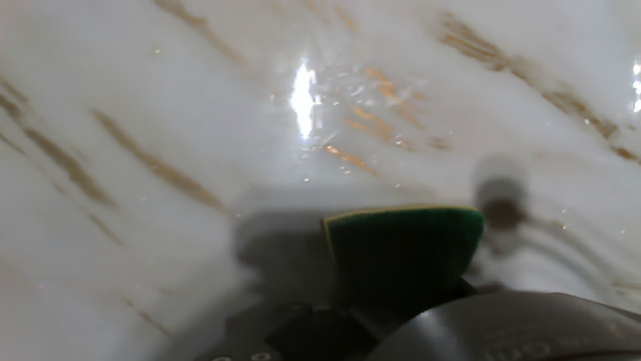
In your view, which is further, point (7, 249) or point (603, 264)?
point (603, 264)

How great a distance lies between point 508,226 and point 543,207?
20mm

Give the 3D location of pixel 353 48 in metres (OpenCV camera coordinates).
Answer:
(0.012, -0.062, 0.209)

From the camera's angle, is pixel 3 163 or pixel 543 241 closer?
pixel 3 163

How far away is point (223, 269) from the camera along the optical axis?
0.684 feet

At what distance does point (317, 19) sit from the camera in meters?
0.207

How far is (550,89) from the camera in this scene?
21.8cm

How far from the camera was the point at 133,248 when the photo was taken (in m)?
0.205

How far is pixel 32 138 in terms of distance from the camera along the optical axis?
0.655 feet

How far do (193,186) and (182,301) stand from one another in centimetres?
5.3

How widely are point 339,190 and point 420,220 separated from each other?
0.203 ft

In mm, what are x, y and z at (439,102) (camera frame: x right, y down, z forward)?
(53, -37, 214)

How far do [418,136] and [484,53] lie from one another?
0.164ft

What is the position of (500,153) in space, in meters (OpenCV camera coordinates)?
(0.083, -0.014, 0.217)

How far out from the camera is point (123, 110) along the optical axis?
7.96 inches

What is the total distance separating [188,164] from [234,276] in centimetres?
5.5

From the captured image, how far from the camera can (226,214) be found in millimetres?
208

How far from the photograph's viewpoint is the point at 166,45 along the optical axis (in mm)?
203

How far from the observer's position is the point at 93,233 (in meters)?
0.203
